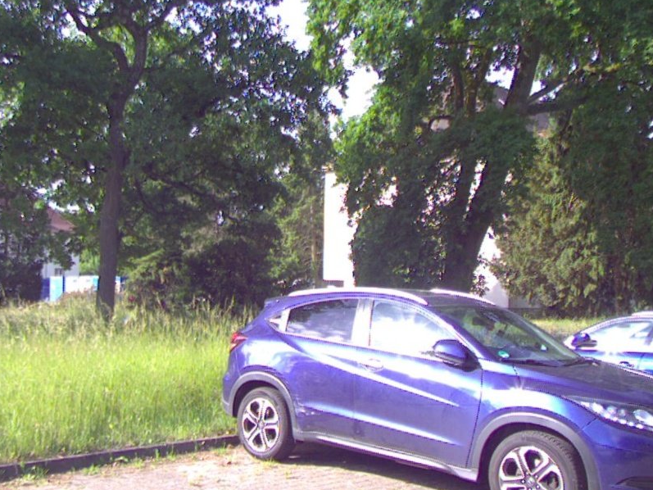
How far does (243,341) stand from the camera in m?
7.75

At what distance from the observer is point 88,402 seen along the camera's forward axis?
25.9ft

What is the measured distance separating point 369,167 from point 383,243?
791 centimetres

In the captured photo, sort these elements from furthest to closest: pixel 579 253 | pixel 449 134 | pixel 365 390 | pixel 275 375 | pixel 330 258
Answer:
1. pixel 330 258
2. pixel 579 253
3. pixel 449 134
4. pixel 275 375
5. pixel 365 390

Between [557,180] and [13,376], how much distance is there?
1704 inches

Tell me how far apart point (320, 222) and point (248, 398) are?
211 feet

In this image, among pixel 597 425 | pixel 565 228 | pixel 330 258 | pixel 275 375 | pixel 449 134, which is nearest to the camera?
pixel 597 425

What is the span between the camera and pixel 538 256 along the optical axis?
152 feet

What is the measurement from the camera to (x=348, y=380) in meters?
6.81

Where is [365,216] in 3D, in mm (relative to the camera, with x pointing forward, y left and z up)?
(34831, -1541, 1101)

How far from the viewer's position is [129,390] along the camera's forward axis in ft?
27.1

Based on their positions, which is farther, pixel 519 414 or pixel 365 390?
pixel 365 390

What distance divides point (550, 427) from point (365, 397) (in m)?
1.49

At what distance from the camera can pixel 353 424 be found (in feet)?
22.3

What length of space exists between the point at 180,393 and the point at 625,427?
4.67 metres

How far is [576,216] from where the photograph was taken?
4689 centimetres

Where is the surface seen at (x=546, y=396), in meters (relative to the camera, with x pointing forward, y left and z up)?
(5.77, -1.47, -1.00)

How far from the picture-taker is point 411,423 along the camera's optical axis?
643cm

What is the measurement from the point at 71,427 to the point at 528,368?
3944 millimetres

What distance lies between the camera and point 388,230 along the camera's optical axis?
29.4m

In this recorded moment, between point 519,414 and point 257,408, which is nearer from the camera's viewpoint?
point 519,414

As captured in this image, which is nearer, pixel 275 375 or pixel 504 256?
pixel 275 375

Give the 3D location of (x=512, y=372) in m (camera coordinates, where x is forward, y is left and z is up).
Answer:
(6.02, -1.30, -0.88)
